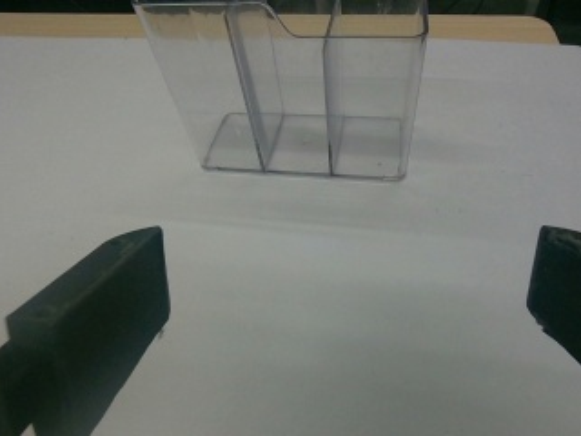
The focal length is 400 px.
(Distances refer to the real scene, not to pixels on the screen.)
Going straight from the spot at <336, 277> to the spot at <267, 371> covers 2 inches.
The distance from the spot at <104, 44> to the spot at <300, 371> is 15 inches.
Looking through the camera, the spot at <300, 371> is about 7 inches away.
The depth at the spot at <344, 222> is 8 inches.
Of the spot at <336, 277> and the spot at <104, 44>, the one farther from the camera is the spot at <104, 44>.
